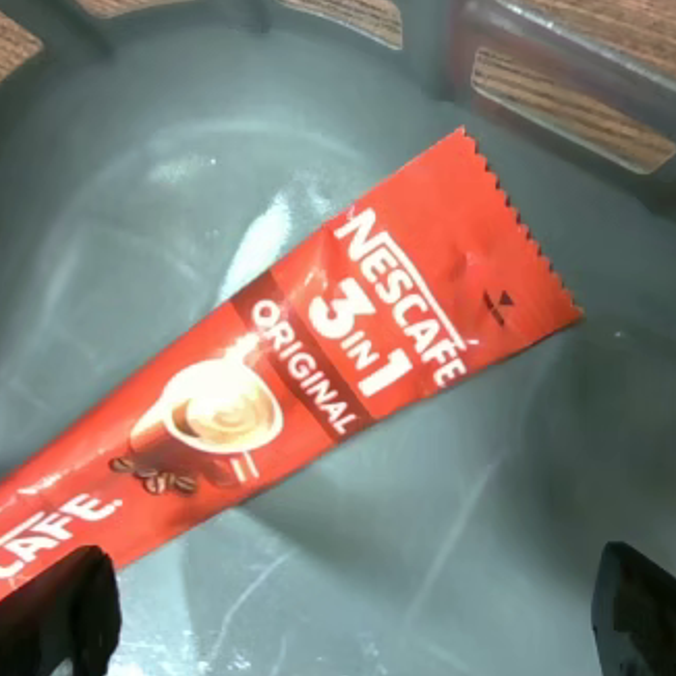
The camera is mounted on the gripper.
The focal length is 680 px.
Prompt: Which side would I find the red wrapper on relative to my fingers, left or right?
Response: right

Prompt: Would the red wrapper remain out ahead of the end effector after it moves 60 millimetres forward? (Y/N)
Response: N

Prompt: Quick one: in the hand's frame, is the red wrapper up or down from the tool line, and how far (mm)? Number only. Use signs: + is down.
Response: -28

